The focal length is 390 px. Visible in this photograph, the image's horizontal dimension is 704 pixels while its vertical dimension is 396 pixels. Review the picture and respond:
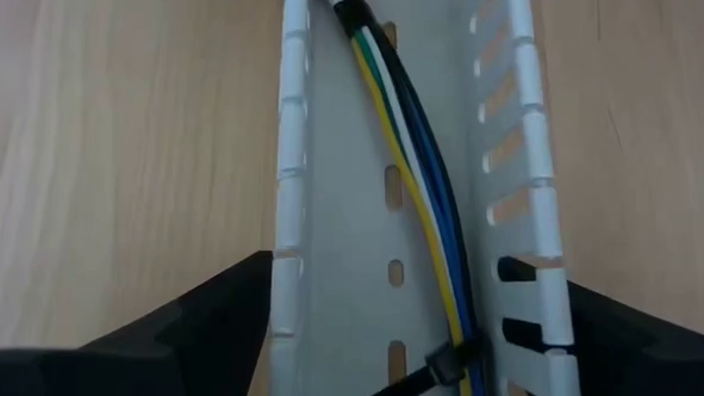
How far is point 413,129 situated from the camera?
0.361 ft

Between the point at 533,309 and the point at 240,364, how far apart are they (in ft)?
0.21

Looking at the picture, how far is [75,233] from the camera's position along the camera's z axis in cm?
11.3

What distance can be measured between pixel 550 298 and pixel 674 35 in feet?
0.37

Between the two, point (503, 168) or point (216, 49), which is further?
point (216, 49)

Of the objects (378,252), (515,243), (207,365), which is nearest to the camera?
(207,365)

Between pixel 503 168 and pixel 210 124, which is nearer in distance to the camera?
pixel 503 168

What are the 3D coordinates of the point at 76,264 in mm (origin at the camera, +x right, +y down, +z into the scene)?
(-81, 19, 111)

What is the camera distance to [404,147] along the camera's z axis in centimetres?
11.0

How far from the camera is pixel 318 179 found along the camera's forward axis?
0.12m

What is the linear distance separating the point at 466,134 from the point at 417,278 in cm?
4.6

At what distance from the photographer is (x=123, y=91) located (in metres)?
0.12

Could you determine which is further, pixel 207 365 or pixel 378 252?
pixel 378 252

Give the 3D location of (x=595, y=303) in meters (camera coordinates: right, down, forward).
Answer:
(0.046, 0.020, 0.073)

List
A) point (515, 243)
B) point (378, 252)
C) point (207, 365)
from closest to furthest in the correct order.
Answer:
point (207, 365) < point (515, 243) < point (378, 252)

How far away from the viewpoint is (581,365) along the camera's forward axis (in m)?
0.07

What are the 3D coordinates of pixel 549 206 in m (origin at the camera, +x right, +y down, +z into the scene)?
(0.041, 0.002, 0.080)

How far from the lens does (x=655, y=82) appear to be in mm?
124

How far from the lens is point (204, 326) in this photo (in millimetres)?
65

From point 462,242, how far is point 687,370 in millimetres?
58

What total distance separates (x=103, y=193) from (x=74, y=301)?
3.2 cm

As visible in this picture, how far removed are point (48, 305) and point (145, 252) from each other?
0.03 metres

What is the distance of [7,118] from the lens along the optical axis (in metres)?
0.12
